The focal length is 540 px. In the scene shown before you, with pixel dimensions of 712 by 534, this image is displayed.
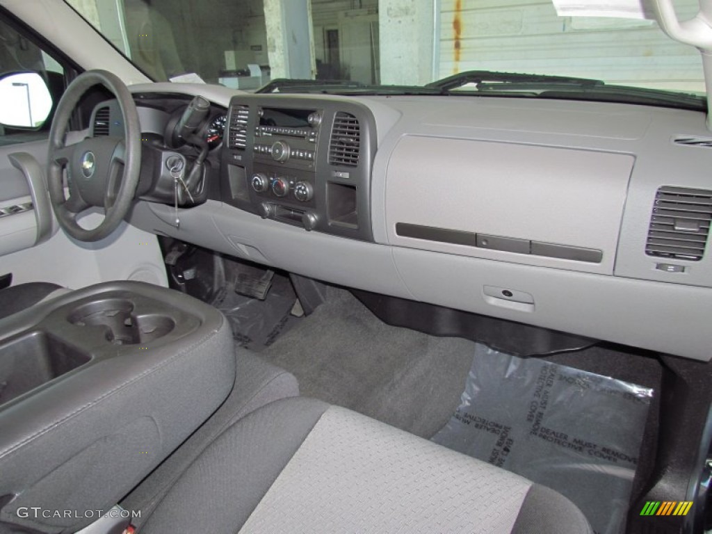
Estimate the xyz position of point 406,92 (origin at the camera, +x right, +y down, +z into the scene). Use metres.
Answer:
(0.20, -0.68, 2.12)

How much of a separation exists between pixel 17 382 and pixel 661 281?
152 cm

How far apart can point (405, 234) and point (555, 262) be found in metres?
0.44

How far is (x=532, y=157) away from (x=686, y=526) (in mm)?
1091

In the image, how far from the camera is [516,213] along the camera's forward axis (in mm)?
1421

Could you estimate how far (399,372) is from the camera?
2176mm

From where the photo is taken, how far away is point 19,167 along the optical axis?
2160 mm

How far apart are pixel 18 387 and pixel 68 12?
5.60 ft

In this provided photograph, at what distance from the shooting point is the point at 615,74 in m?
4.89

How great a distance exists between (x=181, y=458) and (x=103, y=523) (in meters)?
0.22

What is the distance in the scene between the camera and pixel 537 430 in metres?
2.03

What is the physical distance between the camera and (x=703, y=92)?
1.64 m

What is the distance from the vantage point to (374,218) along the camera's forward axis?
1677 mm

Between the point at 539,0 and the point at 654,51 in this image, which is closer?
the point at 654,51

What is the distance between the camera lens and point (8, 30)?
85.3 inches

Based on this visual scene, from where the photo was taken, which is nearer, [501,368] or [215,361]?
[215,361]

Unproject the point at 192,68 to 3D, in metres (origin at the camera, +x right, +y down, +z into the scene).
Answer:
(-2.02, -2.45, 6.70)

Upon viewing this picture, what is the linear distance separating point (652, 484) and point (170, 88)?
2.12 metres

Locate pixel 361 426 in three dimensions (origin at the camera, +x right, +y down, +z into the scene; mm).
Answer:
(11, 335, 1138)

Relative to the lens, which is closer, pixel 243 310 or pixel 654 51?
pixel 243 310

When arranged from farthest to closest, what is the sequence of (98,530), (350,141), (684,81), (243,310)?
(243,310), (684,81), (350,141), (98,530)

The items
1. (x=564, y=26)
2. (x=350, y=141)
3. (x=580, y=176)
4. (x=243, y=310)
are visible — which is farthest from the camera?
(x=564, y=26)

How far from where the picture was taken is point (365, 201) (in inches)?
65.4
